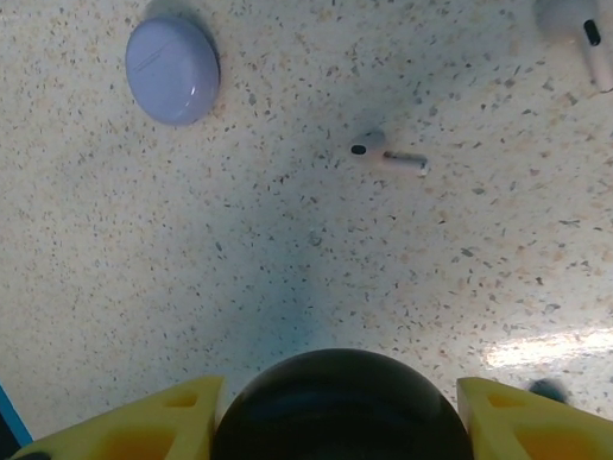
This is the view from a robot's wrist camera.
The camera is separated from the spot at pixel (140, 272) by 12.1in.
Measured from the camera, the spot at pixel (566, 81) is 5.8in away.
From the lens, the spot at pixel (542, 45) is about 5.8in away.
